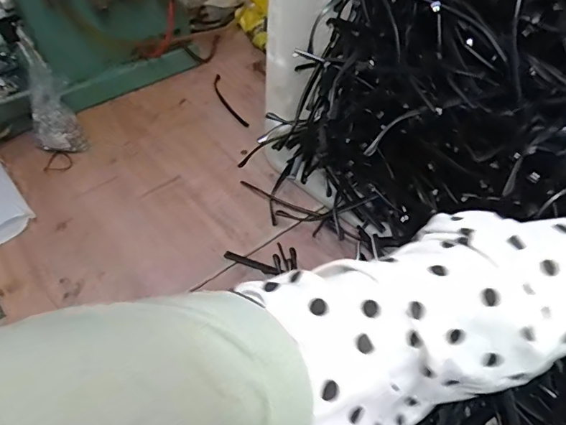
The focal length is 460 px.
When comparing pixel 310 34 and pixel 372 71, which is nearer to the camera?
pixel 372 71

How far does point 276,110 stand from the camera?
547 millimetres

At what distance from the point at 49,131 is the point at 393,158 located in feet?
1.506

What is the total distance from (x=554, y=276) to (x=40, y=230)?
1.845 feet

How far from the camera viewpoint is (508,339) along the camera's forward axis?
0.232 meters

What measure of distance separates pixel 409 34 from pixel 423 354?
1.085 ft

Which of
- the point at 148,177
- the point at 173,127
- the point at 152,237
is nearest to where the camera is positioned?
the point at 152,237

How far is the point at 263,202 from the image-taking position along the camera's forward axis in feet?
1.937

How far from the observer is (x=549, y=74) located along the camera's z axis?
37.6cm

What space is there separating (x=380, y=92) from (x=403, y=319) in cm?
30.1

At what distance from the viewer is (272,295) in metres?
0.227

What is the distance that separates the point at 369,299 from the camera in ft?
0.746

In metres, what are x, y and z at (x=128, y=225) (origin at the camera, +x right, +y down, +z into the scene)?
(-0.196, 0.017, 0.578)

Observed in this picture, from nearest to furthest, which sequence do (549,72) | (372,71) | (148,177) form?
1. (549,72)
2. (372,71)
3. (148,177)

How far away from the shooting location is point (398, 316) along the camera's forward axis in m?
0.223

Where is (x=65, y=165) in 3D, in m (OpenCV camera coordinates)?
(-0.302, -0.065, 0.636)

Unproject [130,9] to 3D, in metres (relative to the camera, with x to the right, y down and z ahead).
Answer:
(-0.215, -0.285, 0.643)

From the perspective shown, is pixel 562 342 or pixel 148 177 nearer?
pixel 562 342

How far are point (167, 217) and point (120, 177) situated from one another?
0.106 meters

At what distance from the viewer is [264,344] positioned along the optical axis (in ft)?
0.665

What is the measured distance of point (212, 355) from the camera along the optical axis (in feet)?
0.630

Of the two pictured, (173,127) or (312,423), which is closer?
(312,423)

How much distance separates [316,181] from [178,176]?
0.188 m
